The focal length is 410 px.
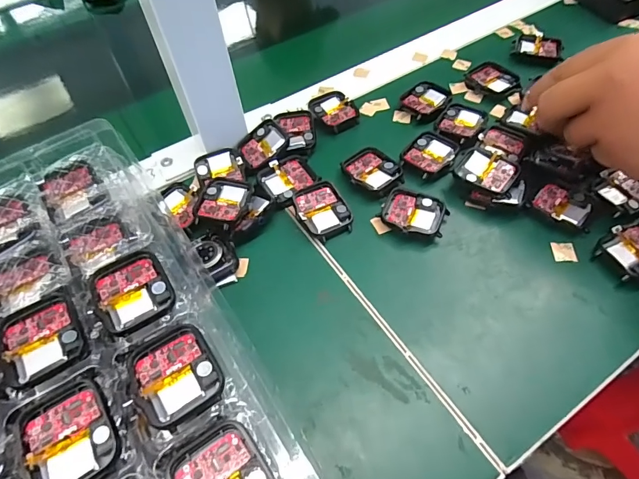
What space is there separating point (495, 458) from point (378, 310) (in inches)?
4.07

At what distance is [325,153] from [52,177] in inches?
8.02

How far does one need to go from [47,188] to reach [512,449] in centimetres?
32.8

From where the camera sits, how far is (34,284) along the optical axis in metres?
0.237

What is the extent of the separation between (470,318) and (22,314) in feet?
0.852

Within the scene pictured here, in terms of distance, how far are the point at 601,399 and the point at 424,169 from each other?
703mm

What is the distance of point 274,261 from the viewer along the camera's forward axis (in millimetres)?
302

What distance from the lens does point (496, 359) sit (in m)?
0.251

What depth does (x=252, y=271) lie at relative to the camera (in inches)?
11.63

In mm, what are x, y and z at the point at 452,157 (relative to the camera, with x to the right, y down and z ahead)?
(107, -66, 332)

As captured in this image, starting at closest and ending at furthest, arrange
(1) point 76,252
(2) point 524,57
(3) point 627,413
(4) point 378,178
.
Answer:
(1) point 76,252, (4) point 378,178, (2) point 524,57, (3) point 627,413

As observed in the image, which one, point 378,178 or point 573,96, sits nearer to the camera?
point 573,96

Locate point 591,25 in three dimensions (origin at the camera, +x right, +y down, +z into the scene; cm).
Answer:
(29.6, -23.3, 45.1)

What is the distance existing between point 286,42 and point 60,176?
1.028 m

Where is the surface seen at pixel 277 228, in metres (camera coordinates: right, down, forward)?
(-0.032, -0.008, 0.317)

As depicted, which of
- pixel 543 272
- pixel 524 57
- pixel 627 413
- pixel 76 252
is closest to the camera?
pixel 76 252

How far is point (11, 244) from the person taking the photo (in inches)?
10.16

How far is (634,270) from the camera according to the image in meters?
0.271

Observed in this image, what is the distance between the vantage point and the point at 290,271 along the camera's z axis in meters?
0.296

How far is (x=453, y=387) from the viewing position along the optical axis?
9.59 inches

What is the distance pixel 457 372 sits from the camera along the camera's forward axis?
248 millimetres

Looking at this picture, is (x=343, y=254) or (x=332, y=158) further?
(x=332, y=158)

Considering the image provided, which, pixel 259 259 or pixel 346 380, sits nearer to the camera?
pixel 346 380
